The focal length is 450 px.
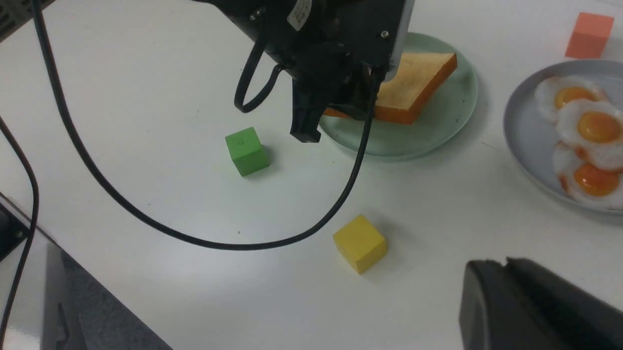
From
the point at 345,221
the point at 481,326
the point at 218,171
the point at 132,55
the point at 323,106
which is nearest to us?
the point at 481,326

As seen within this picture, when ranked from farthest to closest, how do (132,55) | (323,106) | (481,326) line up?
1. (132,55)
2. (323,106)
3. (481,326)

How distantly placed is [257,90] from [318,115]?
205mm

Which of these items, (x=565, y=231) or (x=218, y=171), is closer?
(x=565, y=231)

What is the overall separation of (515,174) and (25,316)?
528 millimetres

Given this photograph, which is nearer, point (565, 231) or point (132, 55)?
point (565, 231)

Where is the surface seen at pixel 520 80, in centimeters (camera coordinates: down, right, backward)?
(-10.7, 23.7, -51.8)

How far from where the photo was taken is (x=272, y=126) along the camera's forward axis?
21.72 inches

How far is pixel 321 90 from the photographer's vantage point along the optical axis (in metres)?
0.394

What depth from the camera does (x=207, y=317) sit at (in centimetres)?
43.8

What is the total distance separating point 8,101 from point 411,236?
0.611 metres

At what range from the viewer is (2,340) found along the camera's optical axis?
18.20 inches

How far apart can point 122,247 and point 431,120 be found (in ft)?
1.207

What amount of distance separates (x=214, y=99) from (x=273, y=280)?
267 millimetres

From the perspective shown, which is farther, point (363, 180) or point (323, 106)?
point (363, 180)

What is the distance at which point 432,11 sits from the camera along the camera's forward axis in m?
0.605

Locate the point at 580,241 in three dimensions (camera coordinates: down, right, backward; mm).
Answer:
(61, 242, -408)

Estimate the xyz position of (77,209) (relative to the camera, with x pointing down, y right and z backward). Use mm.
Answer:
(41, -274, -540)

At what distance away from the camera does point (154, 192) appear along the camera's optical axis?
0.531 metres

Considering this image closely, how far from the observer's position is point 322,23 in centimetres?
36.5

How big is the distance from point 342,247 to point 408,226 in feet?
0.252

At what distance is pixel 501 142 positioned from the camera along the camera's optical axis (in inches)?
18.91

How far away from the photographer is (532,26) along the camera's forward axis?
55.7 cm
